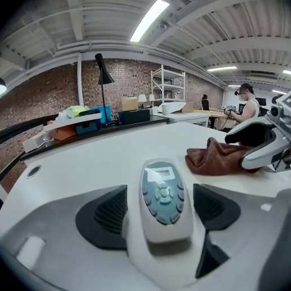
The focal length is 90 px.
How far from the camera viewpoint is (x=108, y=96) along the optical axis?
7.396 ft

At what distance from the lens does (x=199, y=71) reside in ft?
8.756

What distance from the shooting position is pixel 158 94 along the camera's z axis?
2.721 metres

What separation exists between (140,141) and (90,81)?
112.20 inches

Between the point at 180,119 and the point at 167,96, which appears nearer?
the point at 180,119

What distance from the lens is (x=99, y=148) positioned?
258 millimetres

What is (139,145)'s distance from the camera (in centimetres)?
25.3

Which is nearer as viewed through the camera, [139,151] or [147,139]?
[139,151]

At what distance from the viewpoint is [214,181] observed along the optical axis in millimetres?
104

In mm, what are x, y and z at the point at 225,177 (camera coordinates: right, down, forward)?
(131, 56, 101)

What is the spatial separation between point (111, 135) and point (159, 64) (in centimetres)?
335.8

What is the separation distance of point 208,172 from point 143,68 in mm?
3326

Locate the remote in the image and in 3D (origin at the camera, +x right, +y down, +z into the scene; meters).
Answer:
(161, 198), at (0.014, 0.050, 0.072)

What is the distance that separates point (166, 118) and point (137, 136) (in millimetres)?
473

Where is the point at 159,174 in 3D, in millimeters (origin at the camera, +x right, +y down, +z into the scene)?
(16, 35, 97)

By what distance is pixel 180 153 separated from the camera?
0.190 meters

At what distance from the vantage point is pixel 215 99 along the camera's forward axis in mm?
4025

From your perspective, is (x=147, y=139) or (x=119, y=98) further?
(x=119, y=98)
